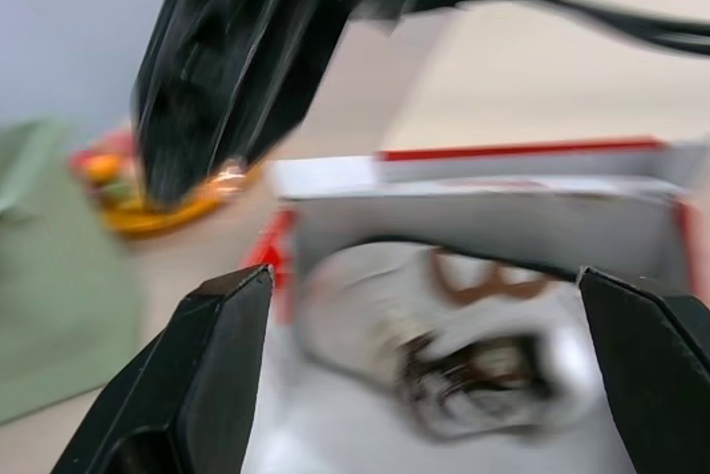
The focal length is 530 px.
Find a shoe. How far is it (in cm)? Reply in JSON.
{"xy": [480, 342], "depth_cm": 22.1}
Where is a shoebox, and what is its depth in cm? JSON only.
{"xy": [338, 469], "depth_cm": 25.1}
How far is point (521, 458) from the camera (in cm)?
22.7
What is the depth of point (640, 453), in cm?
7.9
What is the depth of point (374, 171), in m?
0.37
